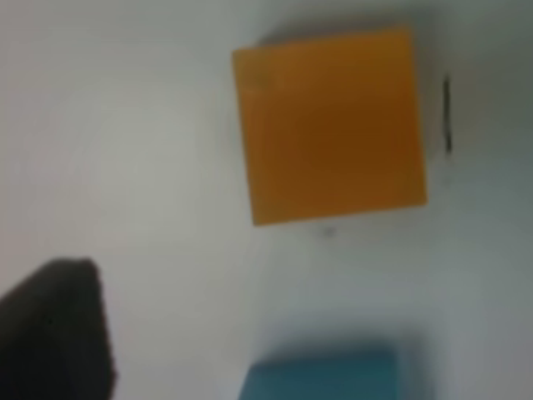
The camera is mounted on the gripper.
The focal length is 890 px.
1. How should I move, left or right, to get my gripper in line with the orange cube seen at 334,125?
left
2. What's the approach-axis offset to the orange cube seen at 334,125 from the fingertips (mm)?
79 mm
